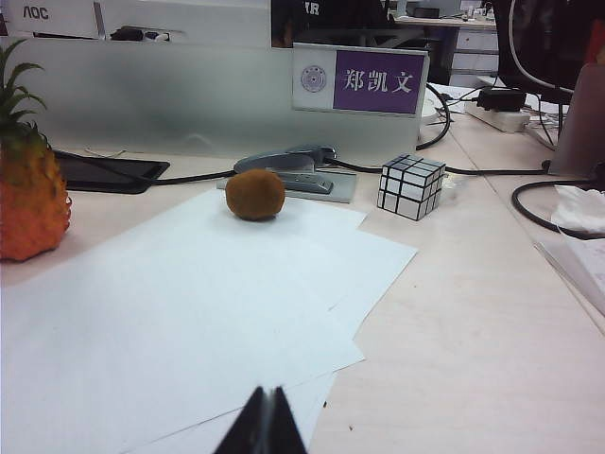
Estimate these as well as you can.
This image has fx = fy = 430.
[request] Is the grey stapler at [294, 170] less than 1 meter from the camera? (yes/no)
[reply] yes
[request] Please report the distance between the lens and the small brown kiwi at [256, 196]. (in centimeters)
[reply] ~48.2 centimeters
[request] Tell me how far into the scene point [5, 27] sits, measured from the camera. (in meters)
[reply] ~0.850 meters
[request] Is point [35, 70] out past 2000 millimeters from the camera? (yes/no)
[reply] no
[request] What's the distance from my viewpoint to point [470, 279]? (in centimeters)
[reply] ~41.7 centimeters
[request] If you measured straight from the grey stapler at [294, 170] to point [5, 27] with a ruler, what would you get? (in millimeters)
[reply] ~721 millimeters
